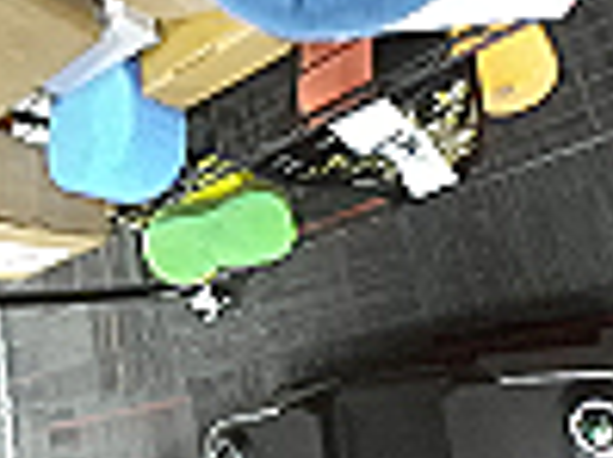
**Need the farther of pixel (89, 417) and pixel (603, 430) from the camera.**
pixel (89, 417)

**Need the farther of pixel (510, 293) and pixel (287, 324) from the camera.**
pixel (287, 324)

**Need the farther of pixel (597, 306) and pixel (380, 256) from the camera.**
pixel (380, 256)

